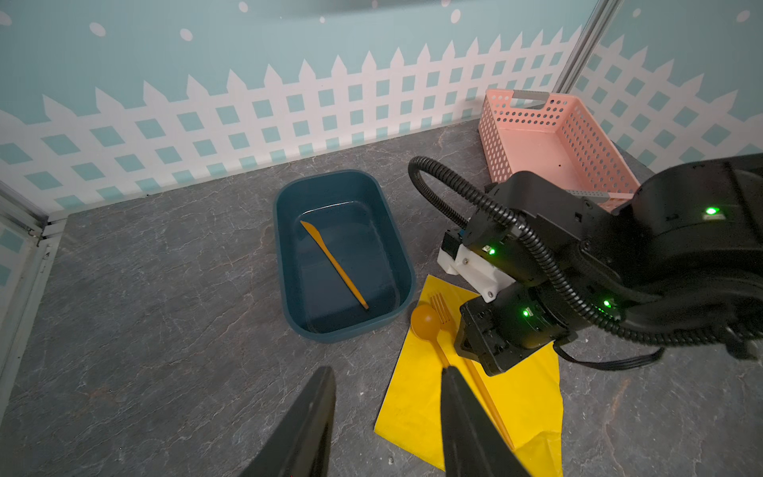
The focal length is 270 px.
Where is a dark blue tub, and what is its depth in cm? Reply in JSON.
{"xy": [291, 284], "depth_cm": 35.3}
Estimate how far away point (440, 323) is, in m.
0.368
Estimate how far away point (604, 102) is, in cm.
68.3
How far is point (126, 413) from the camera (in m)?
0.301
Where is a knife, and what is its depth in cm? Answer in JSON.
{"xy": [332, 264], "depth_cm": 41.2}
